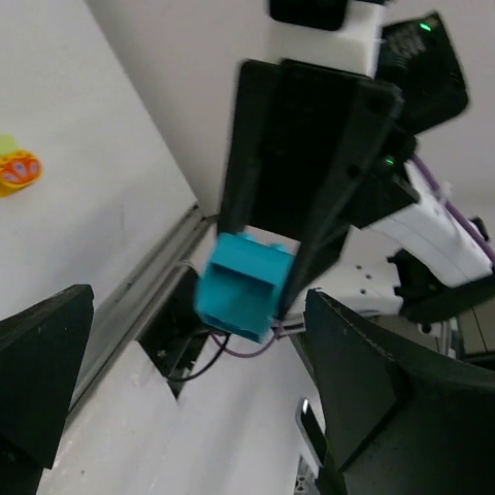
Along the camera's depth axis, the lime green lego at pixel (2, 144) relative to the cyan-blue lego at pixel (240, 284) is farther.
For the lime green lego at pixel (2, 144) versus the cyan-blue lego at pixel (240, 284) in the camera frame, the vertical direction is up.
For the lime green lego at pixel (2, 144) to get to the cyan-blue lego at pixel (240, 284), it must be dragged across the image to the right.
